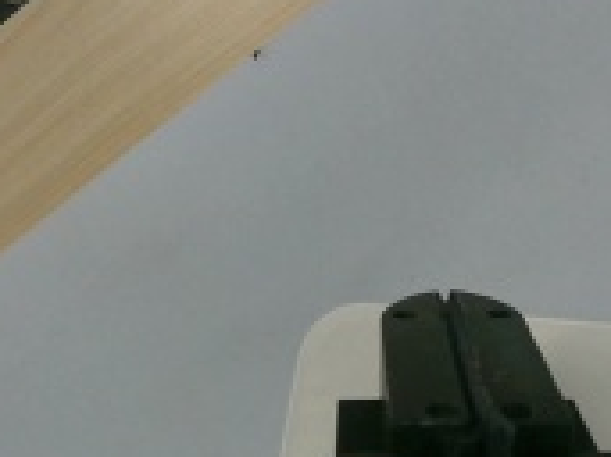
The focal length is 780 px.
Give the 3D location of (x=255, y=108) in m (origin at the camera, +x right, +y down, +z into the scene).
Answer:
(-0.012, -0.030, 0.204)

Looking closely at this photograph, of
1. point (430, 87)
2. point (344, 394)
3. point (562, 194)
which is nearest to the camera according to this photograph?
point (344, 394)

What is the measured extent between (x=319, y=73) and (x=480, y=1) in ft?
0.140

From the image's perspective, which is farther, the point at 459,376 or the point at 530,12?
the point at 530,12

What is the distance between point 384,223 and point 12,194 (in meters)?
0.137

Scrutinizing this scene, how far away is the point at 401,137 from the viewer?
18.4 centimetres

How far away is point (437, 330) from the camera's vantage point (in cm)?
9.8

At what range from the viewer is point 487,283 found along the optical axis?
6.42 inches

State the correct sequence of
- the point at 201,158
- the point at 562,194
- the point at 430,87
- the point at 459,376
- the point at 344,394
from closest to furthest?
the point at 459,376, the point at 344,394, the point at 562,194, the point at 430,87, the point at 201,158

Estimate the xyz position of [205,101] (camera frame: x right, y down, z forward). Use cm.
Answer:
(-2.6, -3.3, 21.2)

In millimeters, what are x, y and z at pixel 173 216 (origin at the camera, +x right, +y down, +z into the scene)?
(-33, -3, 203)

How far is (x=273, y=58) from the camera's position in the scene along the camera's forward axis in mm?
207

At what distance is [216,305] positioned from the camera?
7.43 inches

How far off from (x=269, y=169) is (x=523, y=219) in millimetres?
65

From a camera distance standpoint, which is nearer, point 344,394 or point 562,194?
point 344,394

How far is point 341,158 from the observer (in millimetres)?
189

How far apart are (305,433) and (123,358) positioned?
0.238 feet

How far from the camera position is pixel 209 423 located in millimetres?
178

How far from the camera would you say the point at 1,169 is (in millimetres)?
265

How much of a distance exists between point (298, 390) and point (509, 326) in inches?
2.10

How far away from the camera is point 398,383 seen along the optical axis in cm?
8.4

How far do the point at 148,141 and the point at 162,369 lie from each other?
0.063 meters
